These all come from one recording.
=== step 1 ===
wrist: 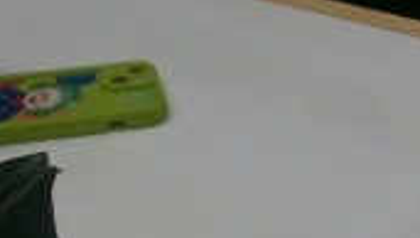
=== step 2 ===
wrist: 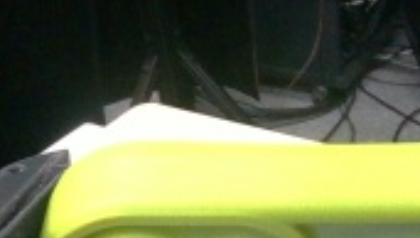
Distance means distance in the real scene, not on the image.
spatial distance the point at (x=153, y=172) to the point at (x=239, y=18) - 154.5 cm
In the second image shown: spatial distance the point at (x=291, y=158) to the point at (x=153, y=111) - 60.7 cm
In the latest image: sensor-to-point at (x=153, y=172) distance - 7.6 cm
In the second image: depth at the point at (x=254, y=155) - 7.9 cm
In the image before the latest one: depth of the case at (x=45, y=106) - 34.5 cm
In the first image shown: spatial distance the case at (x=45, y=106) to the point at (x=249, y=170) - 14.0 cm
